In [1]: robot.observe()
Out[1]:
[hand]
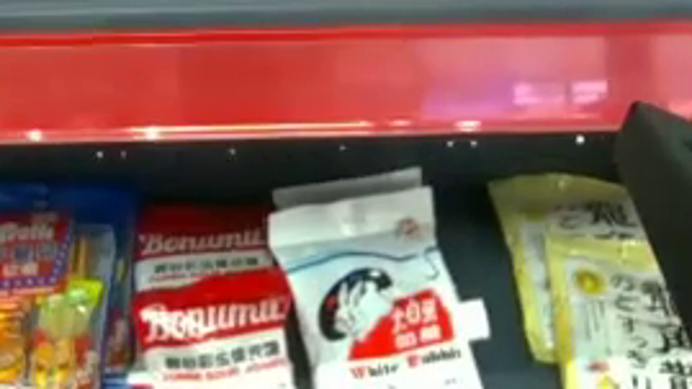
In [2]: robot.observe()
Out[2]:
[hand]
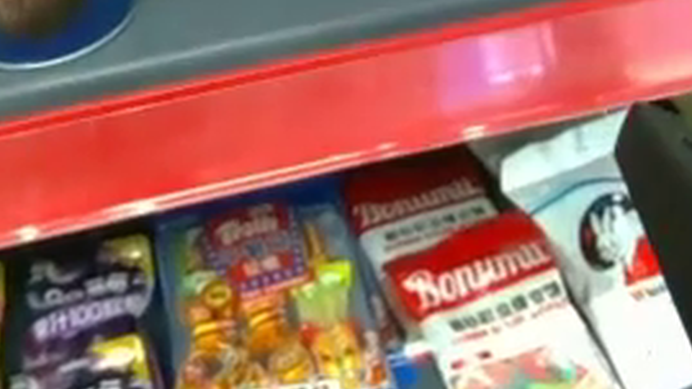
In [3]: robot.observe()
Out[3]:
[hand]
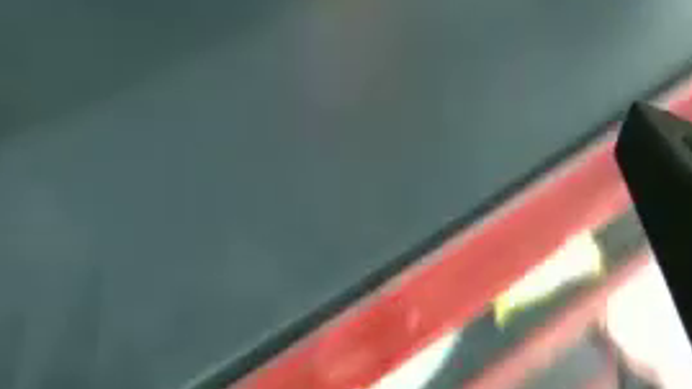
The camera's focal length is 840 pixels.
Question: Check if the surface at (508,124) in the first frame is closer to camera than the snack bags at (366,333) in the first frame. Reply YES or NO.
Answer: YES.

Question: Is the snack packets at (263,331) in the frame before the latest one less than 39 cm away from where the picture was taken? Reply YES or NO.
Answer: NO.

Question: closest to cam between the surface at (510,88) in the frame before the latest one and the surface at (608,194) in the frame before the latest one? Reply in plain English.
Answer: Of the surface at (510,88) in the frame before the latest one and the surface at (608,194) in the frame before the latest one, the lower depth value goes to the surface at (510,88) in the frame before the latest one.

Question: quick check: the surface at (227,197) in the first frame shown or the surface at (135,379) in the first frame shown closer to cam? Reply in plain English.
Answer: Of the surface at (227,197) in the first frame shown and the surface at (135,379) in the first frame shown, the one in front from the camera's view is the surface at (135,379) in the first frame shown.

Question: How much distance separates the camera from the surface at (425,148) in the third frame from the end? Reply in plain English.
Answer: The surface at (425,148) in the third frame from the end is at a depth of 78.7 cm.

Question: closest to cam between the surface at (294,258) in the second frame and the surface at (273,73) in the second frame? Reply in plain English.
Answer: Of the surface at (273,73) in the second frame and the surface at (294,258) in the second frame, the one nearer the lens is the surface at (273,73) in the second frame.

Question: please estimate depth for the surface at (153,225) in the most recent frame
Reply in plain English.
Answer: The range from the camera to the surface at (153,225) in the most recent frame is 34.2 cm.

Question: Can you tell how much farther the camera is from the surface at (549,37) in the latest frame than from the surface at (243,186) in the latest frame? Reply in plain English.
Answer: The depth offset of the surface at (549,37) in the latest frame relative to the surface at (243,186) in the latest frame is 7.6 cm.

